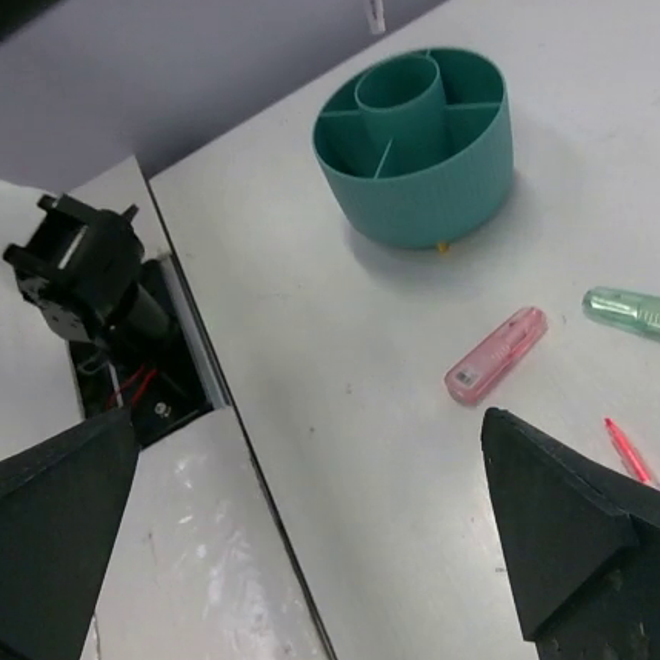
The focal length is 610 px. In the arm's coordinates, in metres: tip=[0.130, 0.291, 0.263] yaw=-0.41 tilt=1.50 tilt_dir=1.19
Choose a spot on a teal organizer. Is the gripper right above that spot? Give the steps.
Teal organizer: at (417, 143)
Going straight down, the gripper lands at: (472, 624)
Offset right in the picture ≈ 0.016 m (as if seen from straight overhead; perspective puts the point's pixel left of the landing spot)
Offset up in the picture ≈ 0.305 m
Picture right, in the arm's axes = (cos(yaw), sin(yaw)) = (cos(-0.41), sin(-0.41)) = (0.917, -0.399)
Picture up, in the arm's axes = (-sin(yaw), cos(yaw)) = (0.399, 0.917)
Move = offset right × picture right + offset up × picture up = 0.016 × (0.917, -0.399) + 0.305 × (0.399, 0.917) = (0.136, 0.273) m
Goal = tip + move = (0.130, 0.291) + (0.136, 0.273) = (0.266, 0.564) m
Distance to move = √(0.136² + 0.273²) = 0.305 m
Lined up (within 0.02 m)? 0.305 ≥ 0.02, so no
